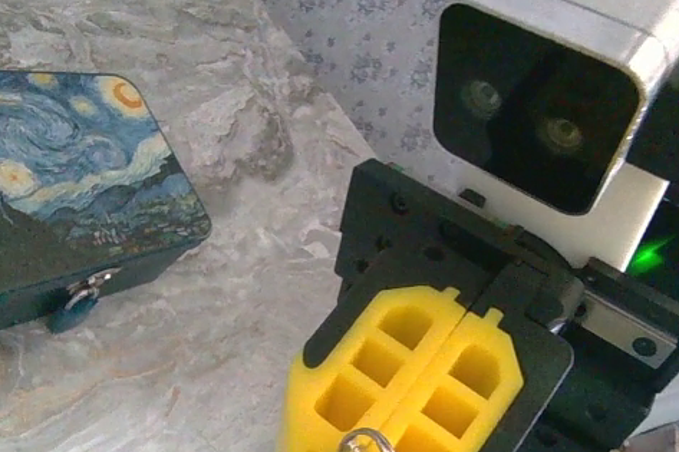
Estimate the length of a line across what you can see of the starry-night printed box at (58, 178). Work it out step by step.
True size: about 14.5 cm
Edges: (58, 73), (58, 309)
Size in pixels = 309 - 73 = 236 px
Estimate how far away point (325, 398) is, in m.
0.125
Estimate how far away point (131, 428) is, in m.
0.366
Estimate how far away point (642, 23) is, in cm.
9.5
